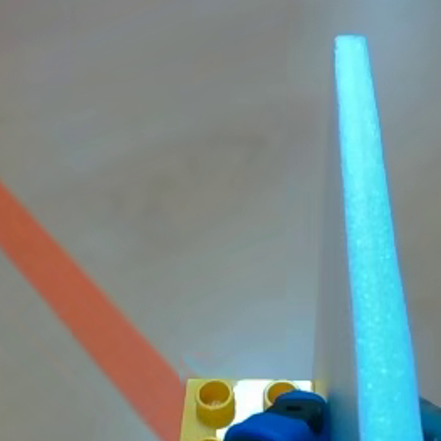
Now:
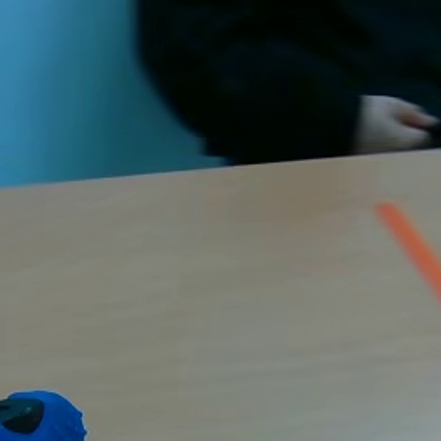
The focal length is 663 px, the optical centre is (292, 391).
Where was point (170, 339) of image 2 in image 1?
out of view
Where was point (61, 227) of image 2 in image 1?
out of view
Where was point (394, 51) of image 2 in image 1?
out of view
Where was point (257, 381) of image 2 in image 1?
out of view
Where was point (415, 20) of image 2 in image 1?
out of view
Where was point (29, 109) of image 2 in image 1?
out of view
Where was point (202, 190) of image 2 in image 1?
out of view
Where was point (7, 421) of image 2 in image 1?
on the gripper
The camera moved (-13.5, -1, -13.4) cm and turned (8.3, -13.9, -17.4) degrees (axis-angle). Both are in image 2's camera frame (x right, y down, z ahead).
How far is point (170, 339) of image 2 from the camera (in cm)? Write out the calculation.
Match in image 1: out of view, so can't triangulate
Depth by eye ≈ 41.9 cm
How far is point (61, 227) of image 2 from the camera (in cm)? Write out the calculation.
Match in image 1: out of view, so can't triangulate
Depth by eye ≈ 50.5 cm
